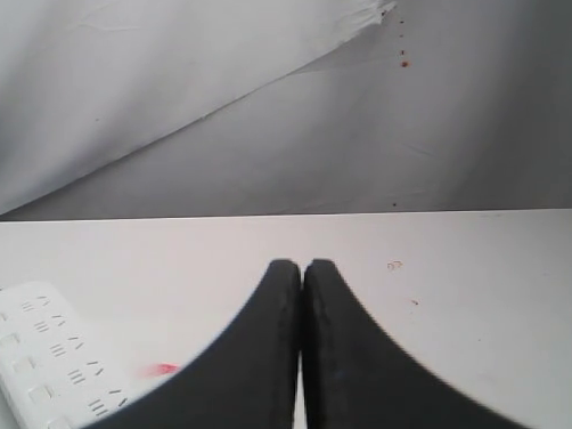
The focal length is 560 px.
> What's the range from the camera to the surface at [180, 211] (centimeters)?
95.7 cm
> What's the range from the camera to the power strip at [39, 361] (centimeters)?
44.0 cm
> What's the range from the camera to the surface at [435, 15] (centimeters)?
74.8 cm
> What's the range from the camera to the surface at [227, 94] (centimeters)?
83.7 cm
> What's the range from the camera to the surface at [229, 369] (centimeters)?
7.5 cm
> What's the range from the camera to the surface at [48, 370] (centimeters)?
43.0 cm
